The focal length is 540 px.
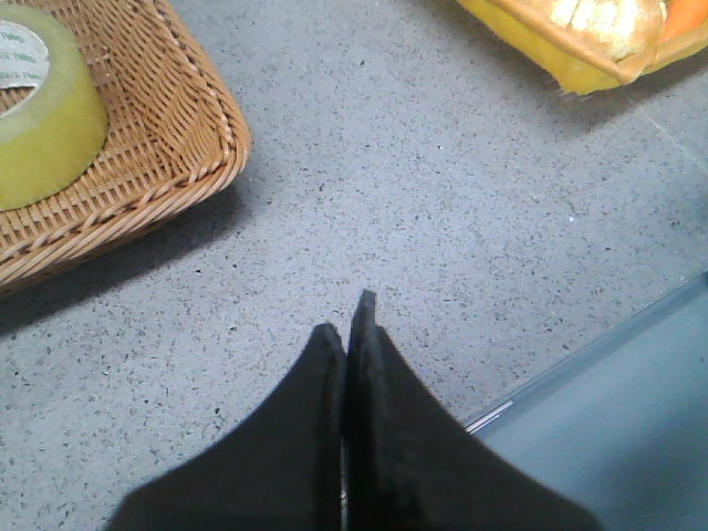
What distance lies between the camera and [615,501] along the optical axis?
0.833ft

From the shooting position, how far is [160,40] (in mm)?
310

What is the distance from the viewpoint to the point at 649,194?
349mm

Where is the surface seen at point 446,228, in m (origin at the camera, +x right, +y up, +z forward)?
(0.055, 0.008, 0.327)

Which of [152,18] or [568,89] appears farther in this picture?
[568,89]

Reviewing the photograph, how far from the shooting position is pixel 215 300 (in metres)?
0.295

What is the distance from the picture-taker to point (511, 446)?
10.40 inches

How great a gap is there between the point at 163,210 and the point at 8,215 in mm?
116

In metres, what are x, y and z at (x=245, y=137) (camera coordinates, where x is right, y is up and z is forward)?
(-0.055, 0.051, 0.270)

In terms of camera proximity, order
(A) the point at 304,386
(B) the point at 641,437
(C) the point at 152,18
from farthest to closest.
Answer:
(C) the point at 152,18 → (B) the point at 641,437 → (A) the point at 304,386

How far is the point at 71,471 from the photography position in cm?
24.8

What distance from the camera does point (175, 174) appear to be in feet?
1.040

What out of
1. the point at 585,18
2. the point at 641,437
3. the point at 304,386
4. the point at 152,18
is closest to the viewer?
the point at 304,386

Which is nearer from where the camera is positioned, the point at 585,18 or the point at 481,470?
the point at 481,470

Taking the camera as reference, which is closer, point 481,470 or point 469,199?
point 481,470

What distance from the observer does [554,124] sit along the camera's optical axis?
14.78 inches

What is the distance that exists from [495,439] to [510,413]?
0.016 metres

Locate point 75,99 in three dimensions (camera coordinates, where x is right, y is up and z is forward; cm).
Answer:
(-14.7, 7.5, 28.8)

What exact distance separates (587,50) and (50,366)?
1.083 ft

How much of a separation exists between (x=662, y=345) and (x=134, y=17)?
356 millimetres

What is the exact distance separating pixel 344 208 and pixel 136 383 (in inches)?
5.85

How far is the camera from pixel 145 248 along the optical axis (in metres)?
0.308

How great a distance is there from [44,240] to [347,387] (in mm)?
183
